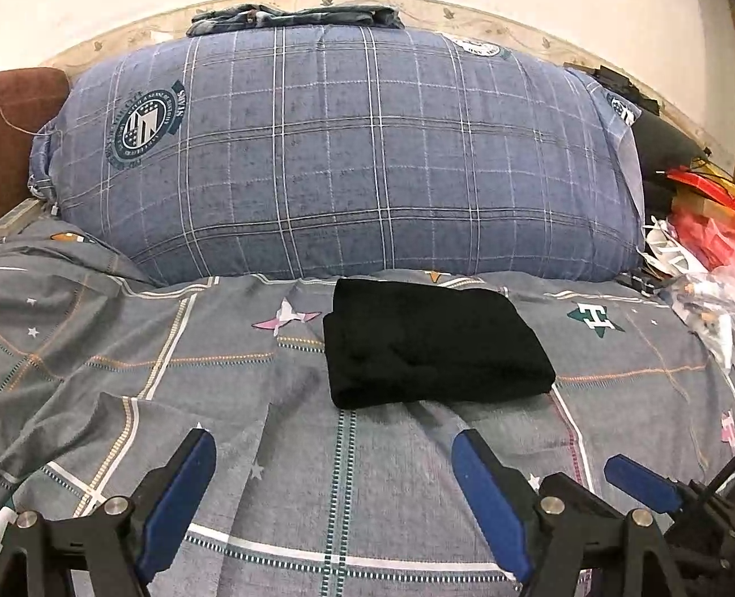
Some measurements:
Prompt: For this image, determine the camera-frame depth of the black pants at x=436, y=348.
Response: Approx. 28.8 centimetres.

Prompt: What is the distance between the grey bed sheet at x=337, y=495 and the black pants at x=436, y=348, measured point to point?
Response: Approx. 14.4 centimetres.

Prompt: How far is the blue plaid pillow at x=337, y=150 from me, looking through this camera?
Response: Approx. 51.0 centimetres.

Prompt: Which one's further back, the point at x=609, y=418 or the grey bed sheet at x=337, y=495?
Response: The point at x=609, y=418.

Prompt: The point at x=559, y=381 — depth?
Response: Approx. 33.2 centimetres.

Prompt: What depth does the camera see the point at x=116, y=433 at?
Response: Approx. 24.6 centimetres.

